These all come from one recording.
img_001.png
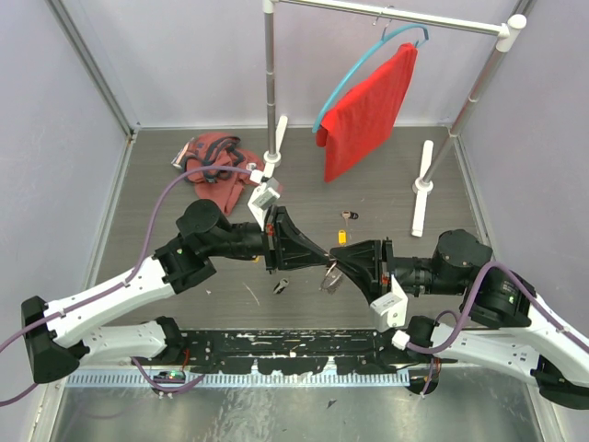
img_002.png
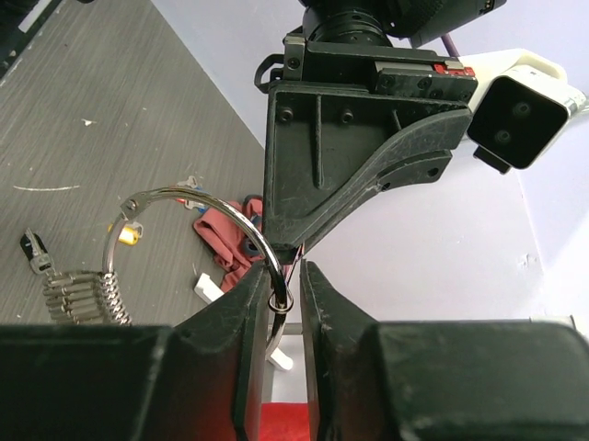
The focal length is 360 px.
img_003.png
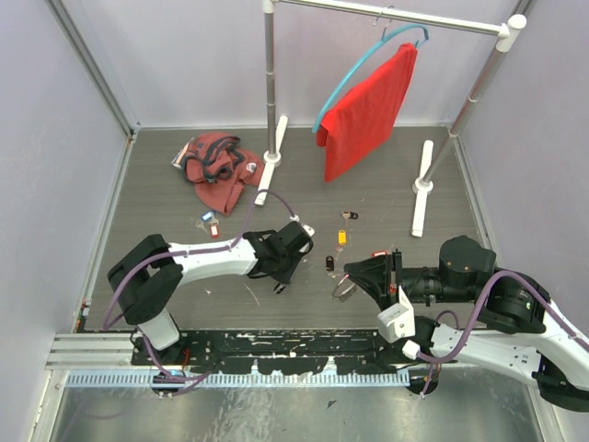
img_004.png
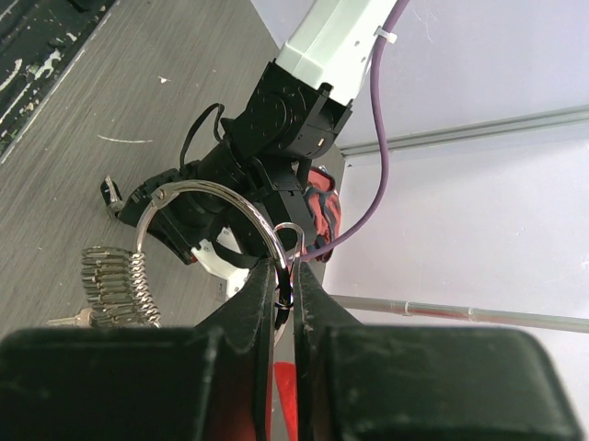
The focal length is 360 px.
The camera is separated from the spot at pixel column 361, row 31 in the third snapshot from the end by 20.5cm.
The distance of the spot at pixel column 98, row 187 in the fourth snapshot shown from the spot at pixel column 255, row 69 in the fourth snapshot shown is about 42.8cm.
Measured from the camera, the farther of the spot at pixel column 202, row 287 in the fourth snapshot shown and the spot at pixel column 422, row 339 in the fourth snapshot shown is the spot at pixel column 202, row 287 in the fourth snapshot shown.
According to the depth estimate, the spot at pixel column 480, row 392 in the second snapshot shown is 3.1cm from the camera.
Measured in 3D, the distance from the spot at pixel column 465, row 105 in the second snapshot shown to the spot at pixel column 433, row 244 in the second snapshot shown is 73.3cm.
